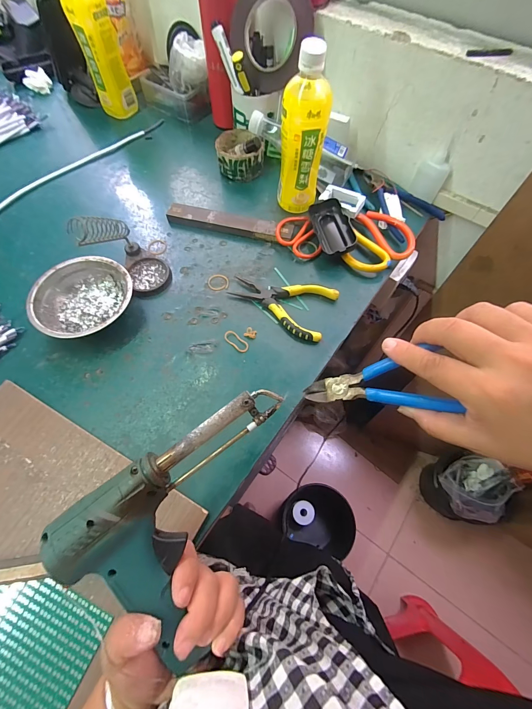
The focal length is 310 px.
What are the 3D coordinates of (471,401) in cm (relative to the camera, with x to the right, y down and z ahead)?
(12.4, 2.8, 18.6)

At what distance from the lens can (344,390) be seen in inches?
9.82

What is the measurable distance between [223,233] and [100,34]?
389 mm

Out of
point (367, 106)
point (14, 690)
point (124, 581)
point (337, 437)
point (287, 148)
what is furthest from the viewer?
point (337, 437)

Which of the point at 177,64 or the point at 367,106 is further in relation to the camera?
the point at 177,64

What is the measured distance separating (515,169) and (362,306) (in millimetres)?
292

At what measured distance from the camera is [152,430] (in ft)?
1.189

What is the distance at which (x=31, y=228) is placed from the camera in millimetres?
489

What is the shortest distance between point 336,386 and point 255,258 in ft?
0.961

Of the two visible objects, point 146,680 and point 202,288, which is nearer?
point 146,680

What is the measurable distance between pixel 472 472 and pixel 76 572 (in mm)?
926

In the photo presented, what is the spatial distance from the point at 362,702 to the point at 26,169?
80.0 centimetres

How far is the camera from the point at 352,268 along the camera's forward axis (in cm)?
47.2

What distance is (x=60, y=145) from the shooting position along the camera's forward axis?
57.5 cm

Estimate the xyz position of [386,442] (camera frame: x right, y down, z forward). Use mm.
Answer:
(400, 293, 1026)

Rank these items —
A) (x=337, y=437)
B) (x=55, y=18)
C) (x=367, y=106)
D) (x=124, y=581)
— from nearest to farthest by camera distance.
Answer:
1. (x=124, y=581)
2. (x=367, y=106)
3. (x=55, y=18)
4. (x=337, y=437)

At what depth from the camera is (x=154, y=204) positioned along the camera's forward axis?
52.7 cm

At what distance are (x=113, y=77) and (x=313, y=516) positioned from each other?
110.2cm

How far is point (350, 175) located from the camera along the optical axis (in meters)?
0.528

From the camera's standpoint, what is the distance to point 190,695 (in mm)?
194

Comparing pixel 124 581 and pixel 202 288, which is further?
pixel 202 288

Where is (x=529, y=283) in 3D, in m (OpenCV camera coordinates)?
(0.442, -0.120, 0.518)

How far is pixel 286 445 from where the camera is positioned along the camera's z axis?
102.7 cm
